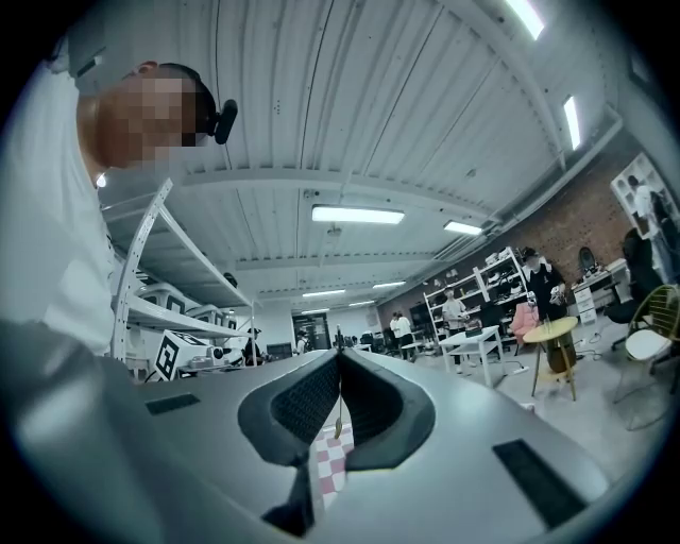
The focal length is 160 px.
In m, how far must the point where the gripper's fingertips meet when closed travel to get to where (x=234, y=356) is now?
1.86

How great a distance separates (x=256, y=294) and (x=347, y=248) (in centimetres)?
283.5

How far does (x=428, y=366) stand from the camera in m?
3.41

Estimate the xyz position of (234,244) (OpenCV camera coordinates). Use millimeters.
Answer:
(-1805, -458, 2430)

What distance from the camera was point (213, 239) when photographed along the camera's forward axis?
2013 millimetres

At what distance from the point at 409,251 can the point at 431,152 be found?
2751 mm

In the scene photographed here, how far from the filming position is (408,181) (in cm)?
191.4

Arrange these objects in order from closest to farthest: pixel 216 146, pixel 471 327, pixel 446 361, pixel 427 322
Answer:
1. pixel 216 146
2. pixel 446 361
3. pixel 471 327
4. pixel 427 322

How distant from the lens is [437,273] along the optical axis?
4.61 metres

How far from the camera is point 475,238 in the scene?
3309 mm

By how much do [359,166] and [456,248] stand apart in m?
3.73

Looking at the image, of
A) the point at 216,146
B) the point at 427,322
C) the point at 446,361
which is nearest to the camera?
the point at 216,146

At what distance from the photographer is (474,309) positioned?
10.877 ft

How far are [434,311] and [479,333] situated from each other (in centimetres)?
326.4

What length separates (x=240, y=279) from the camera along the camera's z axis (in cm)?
344.5

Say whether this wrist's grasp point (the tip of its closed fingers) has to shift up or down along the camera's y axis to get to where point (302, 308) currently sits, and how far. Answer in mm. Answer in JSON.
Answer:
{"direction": "down", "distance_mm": 1051}

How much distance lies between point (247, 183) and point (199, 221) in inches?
41.94

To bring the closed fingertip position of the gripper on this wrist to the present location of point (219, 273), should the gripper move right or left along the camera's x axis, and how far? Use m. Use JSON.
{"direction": "left", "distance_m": 0.993}

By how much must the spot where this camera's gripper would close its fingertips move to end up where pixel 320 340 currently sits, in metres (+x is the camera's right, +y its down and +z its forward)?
(-0.624, 2.115, 4.705)

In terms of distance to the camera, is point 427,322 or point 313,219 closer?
point 313,219

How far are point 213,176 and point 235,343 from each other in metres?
4.73

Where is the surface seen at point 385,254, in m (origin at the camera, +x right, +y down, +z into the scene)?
(1.116, -0.432, 3.910)

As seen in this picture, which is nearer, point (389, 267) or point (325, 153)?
point (325, 153)

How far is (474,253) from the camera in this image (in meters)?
3.78

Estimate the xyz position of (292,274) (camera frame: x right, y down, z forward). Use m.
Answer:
(-1.136, 0.069, 3.740)

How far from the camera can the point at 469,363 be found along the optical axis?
2.33m
